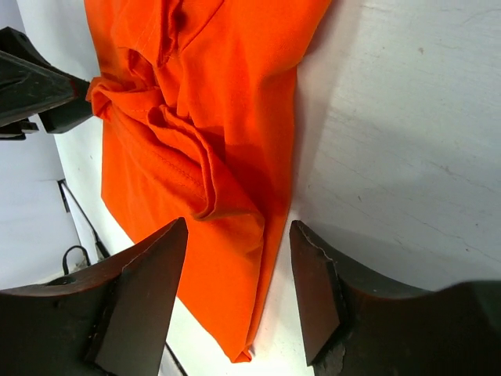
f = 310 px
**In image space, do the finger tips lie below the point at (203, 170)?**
yes

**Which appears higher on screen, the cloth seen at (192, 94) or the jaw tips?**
the cloth seen at (192, 94)

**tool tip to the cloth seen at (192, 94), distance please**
7.0 centimetres

